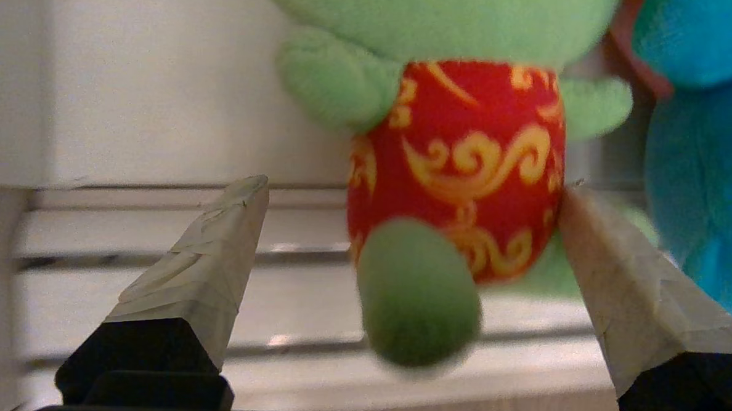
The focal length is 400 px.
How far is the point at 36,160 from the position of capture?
0.156 m

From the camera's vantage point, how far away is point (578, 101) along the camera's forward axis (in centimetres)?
13.5

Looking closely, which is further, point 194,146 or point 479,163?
point 194,146

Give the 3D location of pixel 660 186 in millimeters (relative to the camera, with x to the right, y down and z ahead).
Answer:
(113, -7, 150)

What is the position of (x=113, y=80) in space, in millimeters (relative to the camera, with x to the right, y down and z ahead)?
(-107, -53, 171)

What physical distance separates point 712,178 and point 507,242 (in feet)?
0.268

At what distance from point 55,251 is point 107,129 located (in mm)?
55

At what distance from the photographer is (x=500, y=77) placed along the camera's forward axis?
0.113 metres

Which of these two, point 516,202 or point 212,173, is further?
point 212,173

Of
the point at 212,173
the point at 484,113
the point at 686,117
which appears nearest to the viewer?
the point at 484,113

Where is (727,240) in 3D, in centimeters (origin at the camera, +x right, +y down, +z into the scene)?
(12.3, 1.2, 13.2)

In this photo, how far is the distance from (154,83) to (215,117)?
28mm

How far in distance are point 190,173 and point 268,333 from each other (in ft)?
0.268

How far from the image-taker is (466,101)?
0.359 ft

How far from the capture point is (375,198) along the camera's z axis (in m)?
0.118

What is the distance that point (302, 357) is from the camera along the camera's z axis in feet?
0.616

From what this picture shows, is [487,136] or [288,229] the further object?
[288,229]

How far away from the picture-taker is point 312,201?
189 mm

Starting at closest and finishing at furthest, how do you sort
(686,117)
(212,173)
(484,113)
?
(484,113), (686,117), (212,173)

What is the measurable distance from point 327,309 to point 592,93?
142 mm

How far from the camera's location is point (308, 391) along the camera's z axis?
0.606 ft

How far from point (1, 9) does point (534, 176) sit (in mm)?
172

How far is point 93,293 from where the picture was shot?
16.9 centimetres
